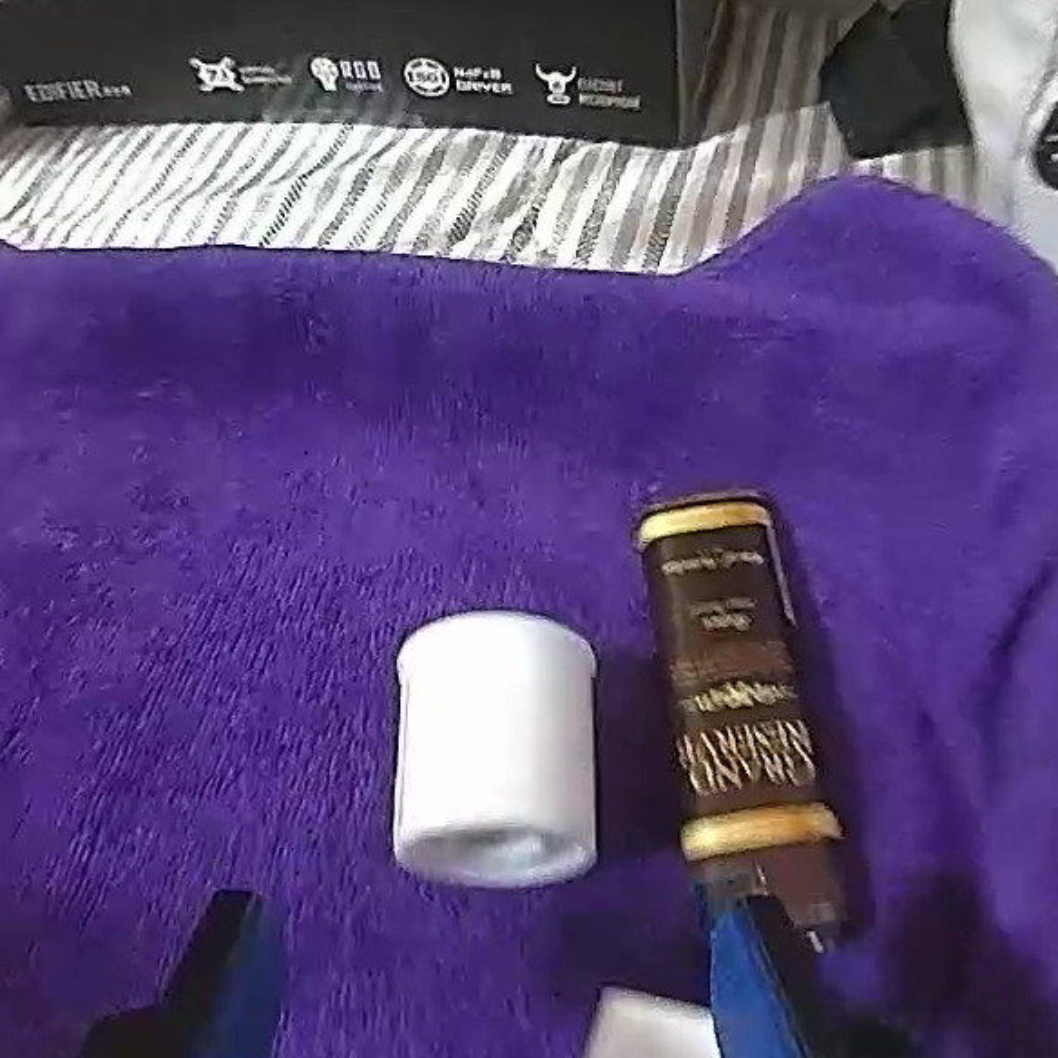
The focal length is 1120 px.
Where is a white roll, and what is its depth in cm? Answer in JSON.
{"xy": [499, 692], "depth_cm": 15.4}
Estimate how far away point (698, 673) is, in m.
0.17
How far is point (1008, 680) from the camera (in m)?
0.16
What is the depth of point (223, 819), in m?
0.18
